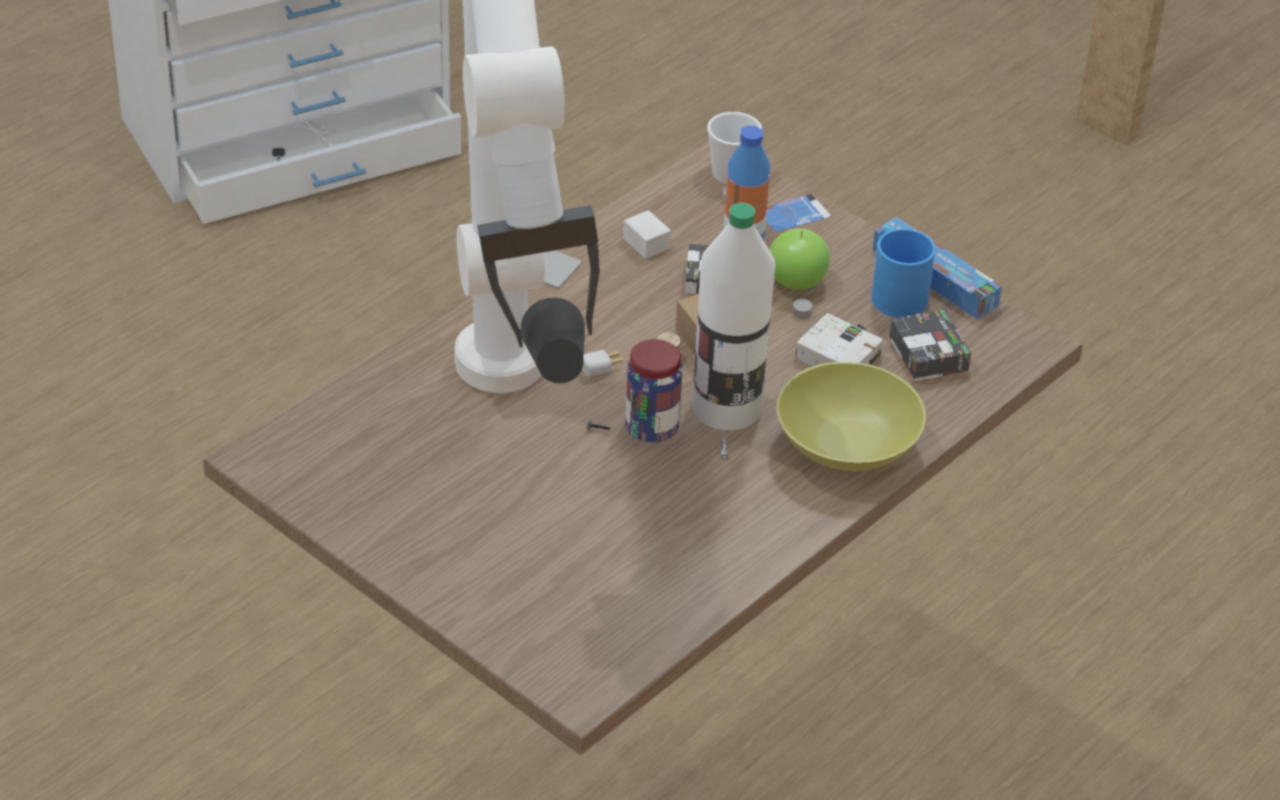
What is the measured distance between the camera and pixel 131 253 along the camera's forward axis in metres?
5.07

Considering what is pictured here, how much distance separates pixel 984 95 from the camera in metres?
5.54

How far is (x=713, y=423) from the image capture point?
3376 mm

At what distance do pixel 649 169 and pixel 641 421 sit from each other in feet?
6.70

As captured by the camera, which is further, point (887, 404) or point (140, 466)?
point (140, 466)

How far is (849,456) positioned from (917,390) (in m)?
0.16

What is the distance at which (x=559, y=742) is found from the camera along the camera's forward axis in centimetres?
421.9

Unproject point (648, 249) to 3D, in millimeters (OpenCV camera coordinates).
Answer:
(11, -200, 3614)

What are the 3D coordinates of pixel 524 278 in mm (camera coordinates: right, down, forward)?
(-140, -148, 3310)

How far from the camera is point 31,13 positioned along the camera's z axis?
221.78 inches

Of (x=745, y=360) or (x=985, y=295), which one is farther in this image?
(x=985, y=295)

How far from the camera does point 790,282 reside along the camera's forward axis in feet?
11.65

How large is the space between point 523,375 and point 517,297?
0.11 m

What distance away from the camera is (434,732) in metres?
4.22

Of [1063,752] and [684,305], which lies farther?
[1063,752]

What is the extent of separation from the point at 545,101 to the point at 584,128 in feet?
8.38

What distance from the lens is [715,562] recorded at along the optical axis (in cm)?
320.7
